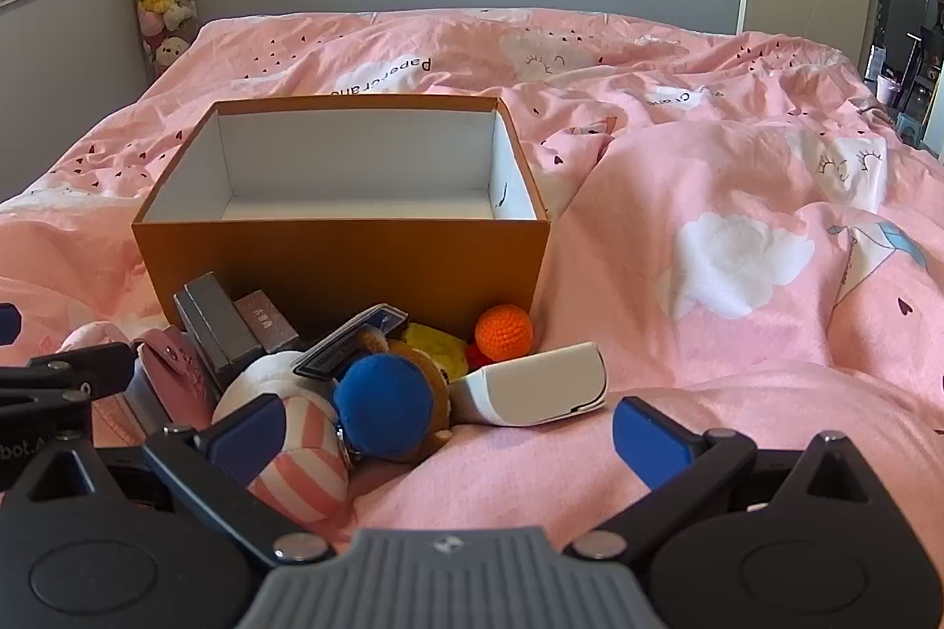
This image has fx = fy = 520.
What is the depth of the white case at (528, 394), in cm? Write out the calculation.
True size ~ 3.3 cm
Endpoints: (520, 358), (536, 425)
Size in pixels = sqrt((536 - 520)**2 + (425 - 358)**2) = 69 px
Distance = focal length * true size / size in pixels = 520 * 3.3 / 69 = 24.9 cm
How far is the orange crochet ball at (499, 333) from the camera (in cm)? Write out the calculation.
True size ~ 4.3 cm
Endpoints: (474, 338), (533, 327)
Size in pixels = sqrt((533 - 474)**2 + (338 - 327)**2) = 60 px
Distance = focal length * true size / size in pixels = 520 * 4.3 / 60 = 37.3 cm
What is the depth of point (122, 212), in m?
0.462
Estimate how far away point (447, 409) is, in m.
0.257
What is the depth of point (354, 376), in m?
0.242
